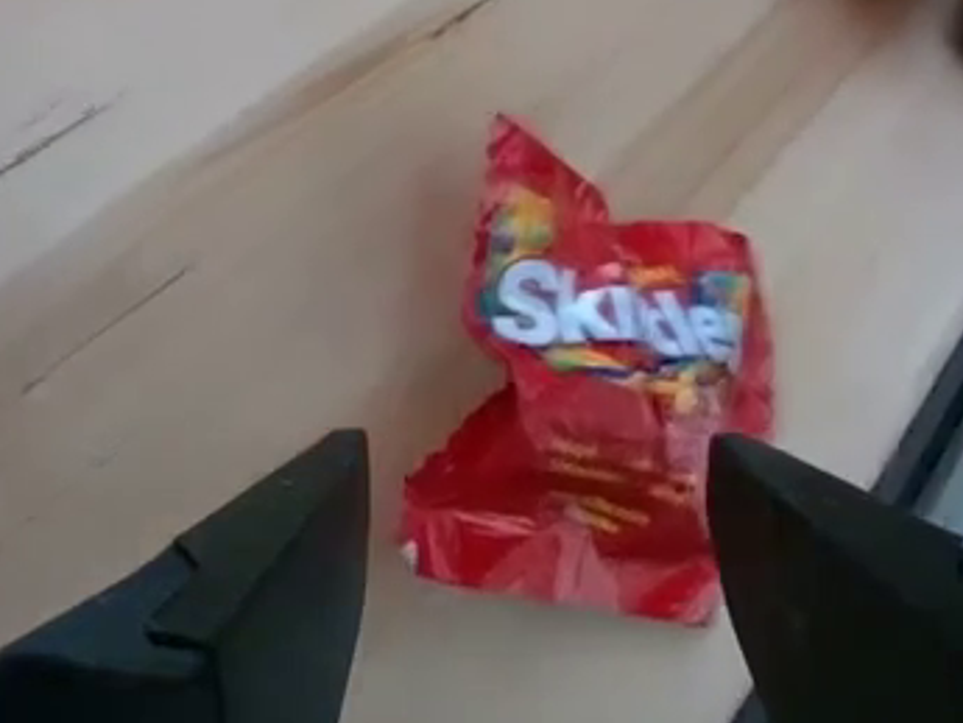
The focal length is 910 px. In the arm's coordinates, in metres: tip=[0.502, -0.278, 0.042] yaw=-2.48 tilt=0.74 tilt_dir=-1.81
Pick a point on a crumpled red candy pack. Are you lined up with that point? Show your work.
Crumpled red candy pack: pixel (618, 400)
Going straight down, the gripper lands at: (450, 461)
Gap right in the picture ≈ 0.028 m
Gap up in the picture ≈ 0.008 m
Picture right, in the arm's axes = (cos(yaw), sin(yaw)) = (cos(-2.48), sin(-2.48)) = (-0.789, -0.614)
Picture up, in the arm's axes = (-sin(yaw), cos(yaw)) = (0.614, -0.789)
Move = gap right * picture right + gap up * picture up = 0.028 * (-0.789, -0.614) + 0.008 * (0.614, -0.789) = (-0.017, -0.024) m
Goal = tip + move = (0.502, -0.278) + (-0.017, -0.024) = (0.485, -0.302) m
Length of the move = sqrt((-0.017)^2 + (-0.024)^2) = 0.029 m
Lined up (within 0.02 m)? 0.029 >= 0.02, so no
